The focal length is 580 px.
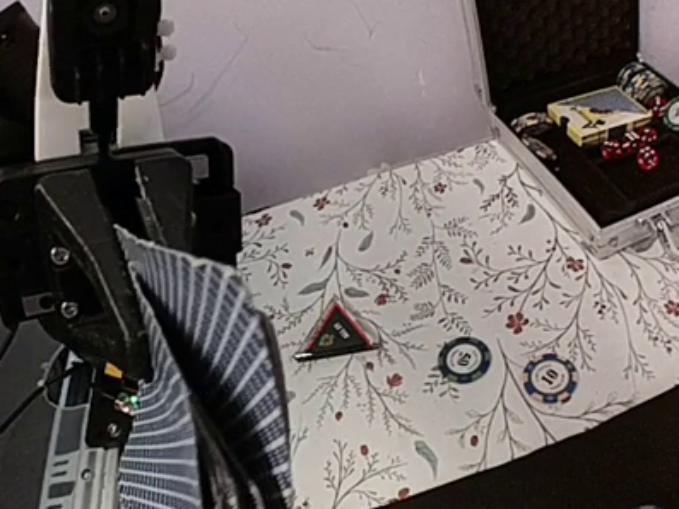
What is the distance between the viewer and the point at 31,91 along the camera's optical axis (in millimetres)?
232

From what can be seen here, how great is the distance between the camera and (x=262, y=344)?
7.2 cm

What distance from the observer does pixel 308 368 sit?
1.505ft

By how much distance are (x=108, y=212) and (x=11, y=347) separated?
1.718ft

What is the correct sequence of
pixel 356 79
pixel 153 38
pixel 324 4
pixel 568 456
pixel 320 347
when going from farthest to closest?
pixel 356 79 > pixel 324 4 > pixel 320 347 > pixel 568 456 > pixel 153 38

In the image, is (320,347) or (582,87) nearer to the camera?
(320,347)

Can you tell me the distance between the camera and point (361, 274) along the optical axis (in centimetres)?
51.5

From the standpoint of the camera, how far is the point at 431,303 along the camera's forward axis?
1.542 feet

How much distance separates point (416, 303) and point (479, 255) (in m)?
0.071

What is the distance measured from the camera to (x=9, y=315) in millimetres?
199

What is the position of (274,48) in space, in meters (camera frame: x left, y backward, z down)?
(0.064, -0.569, -0.211)

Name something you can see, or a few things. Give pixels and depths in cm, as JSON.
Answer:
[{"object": "triangle marker", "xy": [334, 333], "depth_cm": 47.1}, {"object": "floral cloth", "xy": [419, 243], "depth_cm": 52.1}, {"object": "fanned deck", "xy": [206, 456], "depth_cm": 7.9}]

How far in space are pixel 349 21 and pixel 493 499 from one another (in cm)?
45.5

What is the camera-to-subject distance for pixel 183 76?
0.575 m

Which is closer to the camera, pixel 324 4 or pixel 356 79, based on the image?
pixel 324 4

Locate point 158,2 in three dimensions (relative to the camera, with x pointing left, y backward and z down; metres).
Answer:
(0.056, -0.167, -0.081)

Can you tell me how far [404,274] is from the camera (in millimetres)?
501

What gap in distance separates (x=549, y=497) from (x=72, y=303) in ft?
0.985
